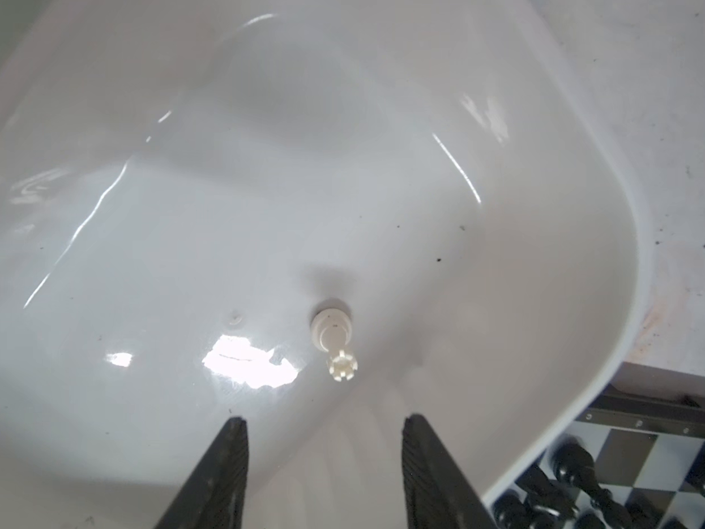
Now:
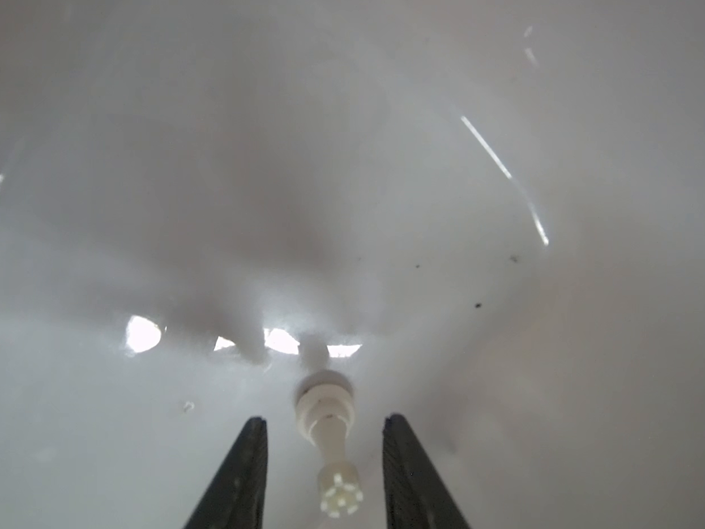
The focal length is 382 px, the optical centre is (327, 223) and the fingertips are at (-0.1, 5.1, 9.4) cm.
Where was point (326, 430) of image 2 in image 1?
[332, 335]
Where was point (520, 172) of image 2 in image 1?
[466, 168]
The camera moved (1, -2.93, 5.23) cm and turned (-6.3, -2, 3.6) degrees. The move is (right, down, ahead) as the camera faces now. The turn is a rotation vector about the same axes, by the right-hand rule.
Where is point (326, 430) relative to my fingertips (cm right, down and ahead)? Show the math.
Same point in image 1: (332, 335)
Lens distortion: small
Without the rotation = (332, 335) rotated by (6.3, 2, -3.6) degrees = (351, 290)
Disparity in y = 290 - 430 = -140 px
Pixels from centre = 290 - 223 = 67 px
Depth = (focal length * move down - pixels from centre * move ahead) / disparity = (382 * (-2.93) - 67 * 5.23) / (-140) = (-1119.26 - 350.41) / (-140) = -1469.67 / (-140) = 10.5 cm
Right of the camera: about 0.0 cm
Down from the camera: about 5.3 cm
From the fingertips = (right, down, depth) - fingertips = (0.0, 5.3, 10.5) - (-0.1, 5.1, 9.4) = (0.1, 0.2, 1.1) cm
Would closing now pinch that exact spot? maybe
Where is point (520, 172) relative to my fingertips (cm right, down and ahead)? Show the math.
Same point in image 1: (466, 168)
Lens distortion: small
Without the rotation = (466, 168) rotated by (6.3, 2, -3.6) degrees = (480, 114)
Disparity in y = 114 - 172 = -58 px
Pixels from centre = 114 - 223 = -109 px
Depth = (focal length * move down - pixels from centre * move ahead) / disparity = (382 * (-2.93) - (-109) * 5.23) / (-58) = (-1119.26 - (-570.07)) / (-58) = -549.19 / (-58) = 9.5 cm
Right of the camera = (x - centre x) * depth / focal length = (520 - 327) * 9.5 / 382 = 4.8 cm
Down from the camera = (y - centre y) * depth / focal length = (172 - 223) * 9.5 / 382 = -1.3 cm
From the fingertips = (right, down, depth) - fingertips = (4.8, -1.3, 9.5) - (-0.1, 5.1, 9.4) = (4.9, -6.4, 0.1) cm
Would closing now pinch that exact spot? no
